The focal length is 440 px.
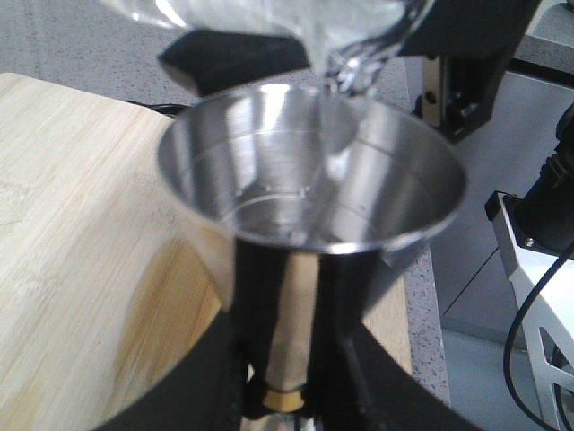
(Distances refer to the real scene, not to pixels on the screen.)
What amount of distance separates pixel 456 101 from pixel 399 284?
5.14 inches

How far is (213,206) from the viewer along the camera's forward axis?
0.100 meters

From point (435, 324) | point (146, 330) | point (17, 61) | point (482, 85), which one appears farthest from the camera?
point (17, 61)

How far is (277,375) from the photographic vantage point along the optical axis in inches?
3.12

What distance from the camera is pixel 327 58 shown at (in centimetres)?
8.1

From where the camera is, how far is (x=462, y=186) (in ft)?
0.257

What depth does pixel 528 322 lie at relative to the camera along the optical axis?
0.383 metres

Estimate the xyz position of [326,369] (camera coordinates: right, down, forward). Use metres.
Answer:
(0.007, 0.031, 0.080)

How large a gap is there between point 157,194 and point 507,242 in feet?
1.100

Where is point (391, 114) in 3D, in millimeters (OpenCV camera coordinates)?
(22, -17, 93)

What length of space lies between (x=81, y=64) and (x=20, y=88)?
7.9 centimetres

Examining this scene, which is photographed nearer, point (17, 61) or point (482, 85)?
point (482, 85)

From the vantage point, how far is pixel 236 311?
0.241 ft

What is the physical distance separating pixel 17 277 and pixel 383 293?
18.2 cm

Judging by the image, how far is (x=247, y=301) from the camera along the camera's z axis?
6.8cm

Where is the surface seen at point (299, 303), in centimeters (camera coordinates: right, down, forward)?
(0.2, 1.6, 6.5)

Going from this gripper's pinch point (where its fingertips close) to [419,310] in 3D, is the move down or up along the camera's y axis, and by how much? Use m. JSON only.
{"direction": "down", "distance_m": 0.030}

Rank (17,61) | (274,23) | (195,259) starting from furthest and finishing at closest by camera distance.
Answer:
(17,61) → (195,259) → (274,23)

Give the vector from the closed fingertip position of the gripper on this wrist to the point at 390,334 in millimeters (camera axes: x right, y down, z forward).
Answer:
(50, 32, 96)

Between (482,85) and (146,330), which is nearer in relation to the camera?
(482,85)

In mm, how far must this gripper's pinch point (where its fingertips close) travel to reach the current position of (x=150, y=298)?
104

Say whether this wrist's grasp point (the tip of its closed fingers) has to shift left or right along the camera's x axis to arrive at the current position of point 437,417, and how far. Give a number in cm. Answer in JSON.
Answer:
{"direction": "right", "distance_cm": 2.1}

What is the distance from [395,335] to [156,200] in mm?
143

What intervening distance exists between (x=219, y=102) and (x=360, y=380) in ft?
0.192

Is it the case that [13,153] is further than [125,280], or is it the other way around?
[13,153]

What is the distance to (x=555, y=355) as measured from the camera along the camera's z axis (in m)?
0.367

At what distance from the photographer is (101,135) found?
0.275 meters
